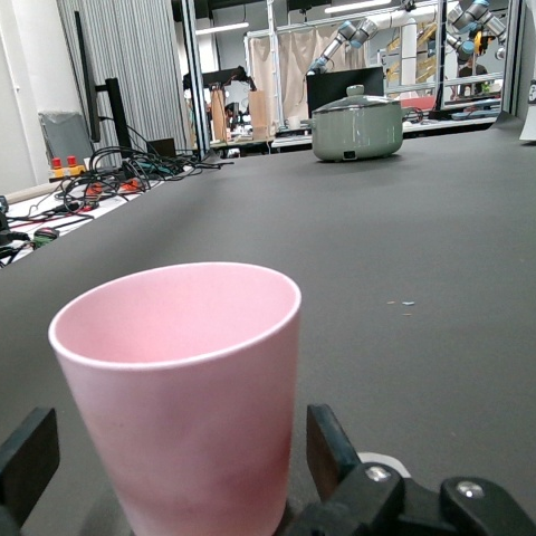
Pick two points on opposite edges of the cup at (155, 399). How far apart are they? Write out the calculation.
Real size ≈ 6.1 cm
Edges: (74, 399), (293, 399)
Size in pixels = 293 - 74 = 219 px
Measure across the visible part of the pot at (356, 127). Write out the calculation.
Real size ≈ 23.0 cm
Edges: (313, 122), (401, 122)
Size in pixels = 401 - 313 = 88 px
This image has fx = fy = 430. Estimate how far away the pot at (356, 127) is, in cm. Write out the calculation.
Distance = focal length · real size / size in pixels = 430 · 23.0 / 88 = 112.4 cm
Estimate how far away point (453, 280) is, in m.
0.33
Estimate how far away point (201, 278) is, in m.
0.17
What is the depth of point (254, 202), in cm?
75.9
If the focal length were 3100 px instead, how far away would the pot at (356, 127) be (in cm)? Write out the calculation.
Distance = focal length · real size / size in pixels = 3100 · 23.0 / 88 = 810.2 cm
